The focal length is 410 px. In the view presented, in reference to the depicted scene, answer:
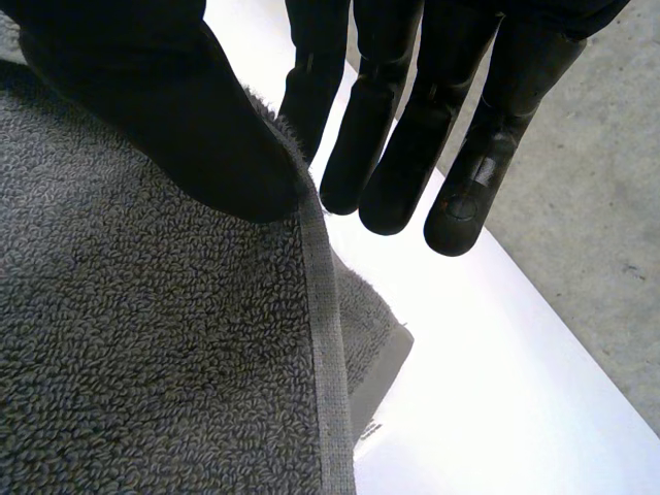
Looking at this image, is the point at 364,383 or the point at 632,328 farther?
the point at 632,328

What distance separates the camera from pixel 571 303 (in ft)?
1.823

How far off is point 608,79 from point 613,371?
0.379 meters

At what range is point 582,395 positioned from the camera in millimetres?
466

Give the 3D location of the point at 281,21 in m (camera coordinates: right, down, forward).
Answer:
(-0.063, -0.311, 0.563)

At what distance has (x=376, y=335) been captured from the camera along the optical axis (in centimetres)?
24.0

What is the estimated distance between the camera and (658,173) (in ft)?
1.567

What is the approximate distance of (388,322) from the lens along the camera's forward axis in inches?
10.02

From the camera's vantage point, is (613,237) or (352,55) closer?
(613,237)

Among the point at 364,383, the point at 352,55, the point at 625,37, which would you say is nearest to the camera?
the point at 364,383

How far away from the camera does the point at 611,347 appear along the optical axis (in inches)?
21.29

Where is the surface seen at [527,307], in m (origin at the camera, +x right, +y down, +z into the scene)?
(0.254, 0.080, 0.511)

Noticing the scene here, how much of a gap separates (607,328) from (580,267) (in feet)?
0.292

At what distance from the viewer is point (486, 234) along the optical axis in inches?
22.70

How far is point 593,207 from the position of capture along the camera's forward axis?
0.520m

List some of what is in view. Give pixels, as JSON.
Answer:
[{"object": "towel", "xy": [156, 361]}]

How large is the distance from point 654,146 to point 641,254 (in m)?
0.130

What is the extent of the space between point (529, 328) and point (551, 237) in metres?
0.146
